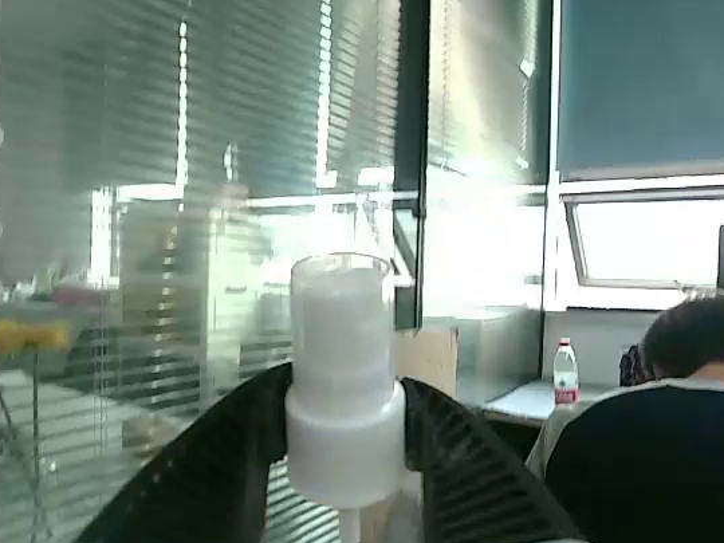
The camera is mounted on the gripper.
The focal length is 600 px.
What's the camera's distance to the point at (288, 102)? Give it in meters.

0.948

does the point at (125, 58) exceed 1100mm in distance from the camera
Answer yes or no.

No.

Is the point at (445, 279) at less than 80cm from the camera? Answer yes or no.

No.

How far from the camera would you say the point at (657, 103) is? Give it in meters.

1.938

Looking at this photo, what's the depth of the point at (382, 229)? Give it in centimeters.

117.8

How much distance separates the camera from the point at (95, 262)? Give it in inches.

27.4

